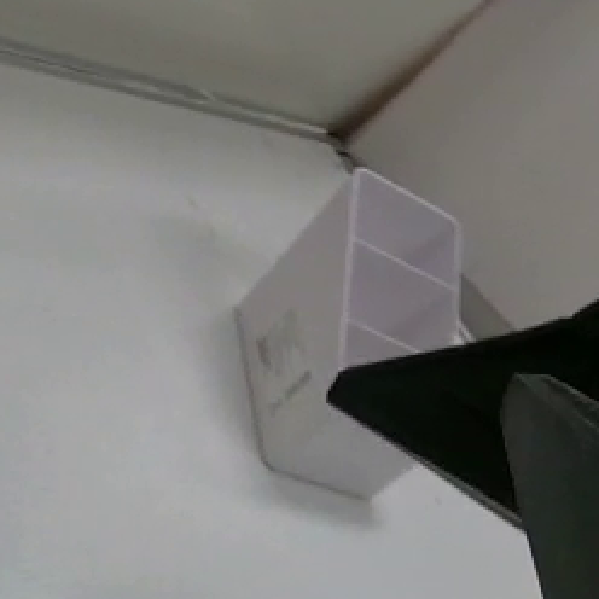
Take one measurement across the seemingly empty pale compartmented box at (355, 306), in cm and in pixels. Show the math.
True span ≈ 20.0 cm
Endpoints: (287, 475), (403, 188)
Span in pixels = √((403 − 287)² + (475 − 188)²) = 310 px
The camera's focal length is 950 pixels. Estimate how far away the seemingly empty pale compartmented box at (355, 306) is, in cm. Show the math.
Depth = focal length × true span / span in pixels = 950 × 20.0 / 310 = 61.3 cm
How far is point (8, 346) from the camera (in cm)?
49.9
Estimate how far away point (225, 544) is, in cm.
50.5
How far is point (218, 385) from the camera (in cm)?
59.0
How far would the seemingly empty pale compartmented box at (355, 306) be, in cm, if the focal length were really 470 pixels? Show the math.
Depth = focal length × true span / span in pixels = 470 × 20.0 / 310 = 30.3 cm
